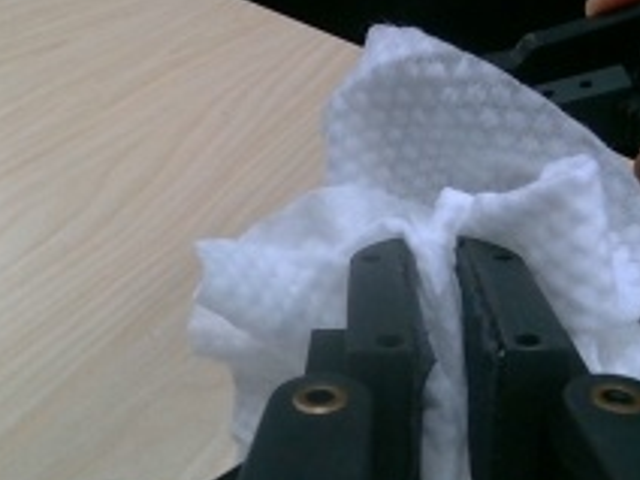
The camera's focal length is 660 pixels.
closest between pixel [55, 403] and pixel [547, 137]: pixel [547, 137]
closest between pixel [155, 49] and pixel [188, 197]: pixel [188, 197]
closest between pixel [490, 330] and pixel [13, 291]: pixel [490, 330]
